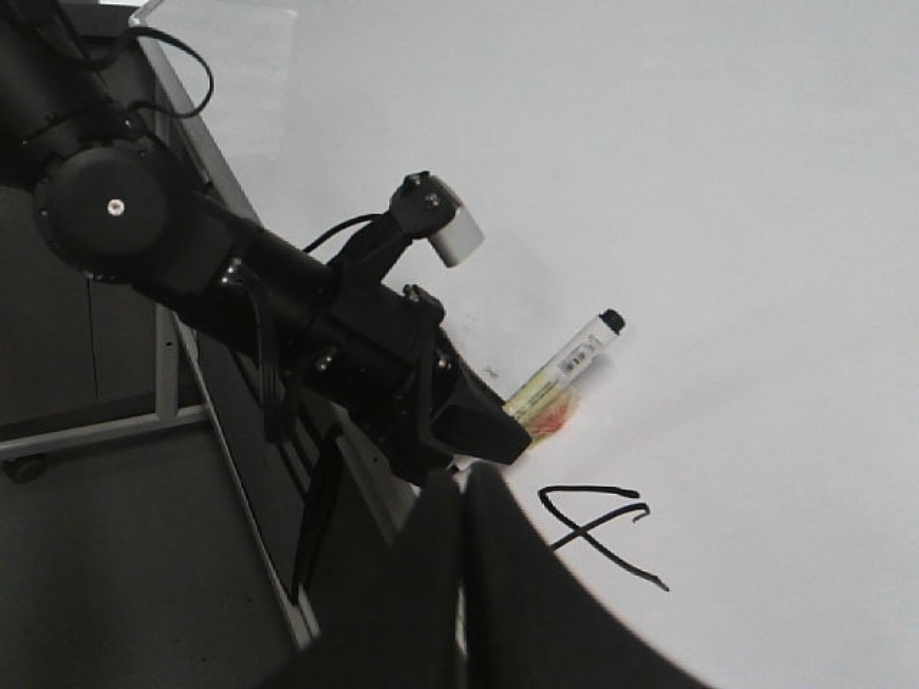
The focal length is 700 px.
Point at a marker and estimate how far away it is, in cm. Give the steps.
Position in the image: (550, 381)
Edge pixels: (514, 417), (618, 313)
Span in the image = √((618 − 514)² + (417 − 313)²) = 147 px
Physical span ≈ 8.2 cm
Distance = focal length × physical span / span in the image = 700 × 8.2 / 147 = 39.0 cm
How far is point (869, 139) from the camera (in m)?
0.39
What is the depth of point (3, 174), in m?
0.27
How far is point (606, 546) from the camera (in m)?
0.36
